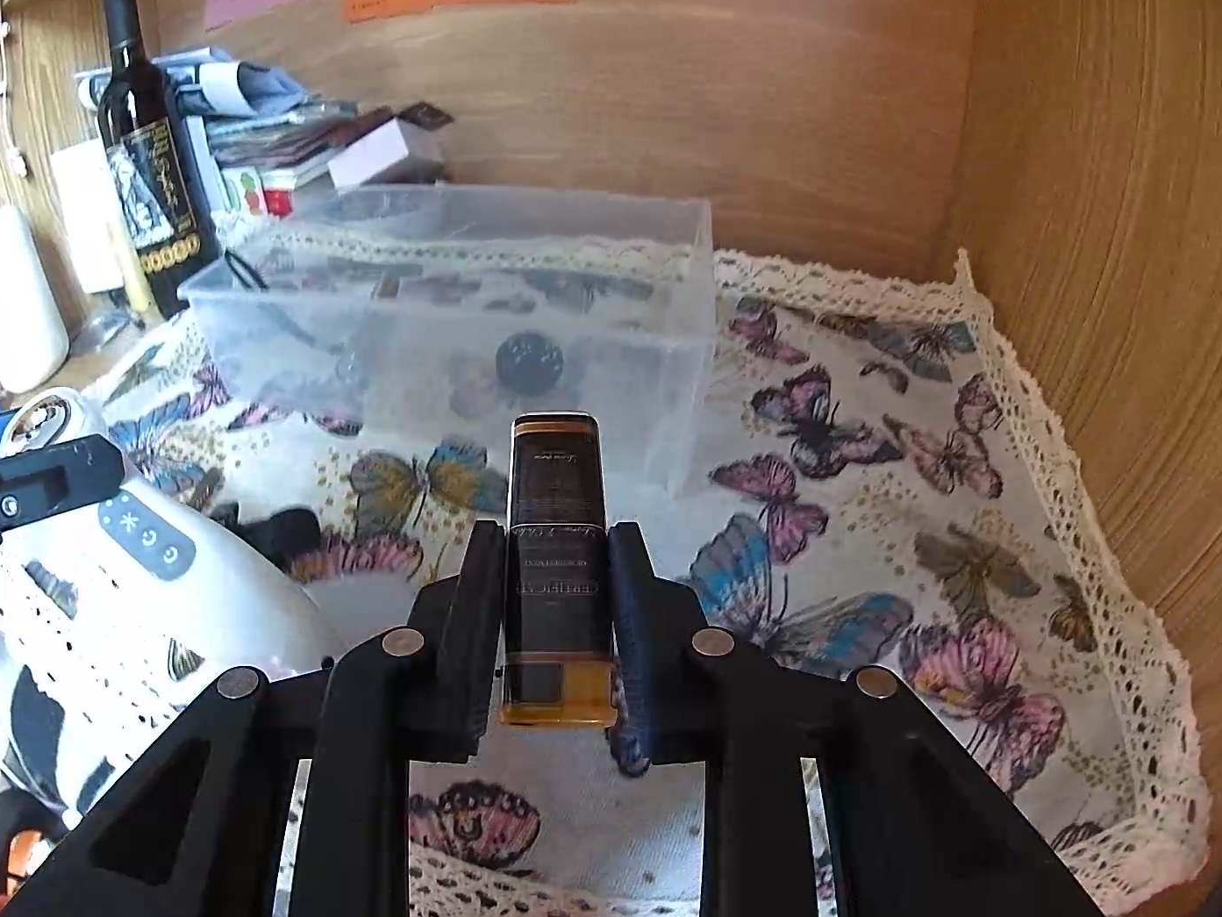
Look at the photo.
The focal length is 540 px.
Query: Would a person facing the camera see the black clip microphone to the right of the black ball?
Options: no | yes
Result: yes
Query: If the image is given a quarter turn clockwise, would the black clip microphone end up above or below the black ball?
Options: above | below
Result: above
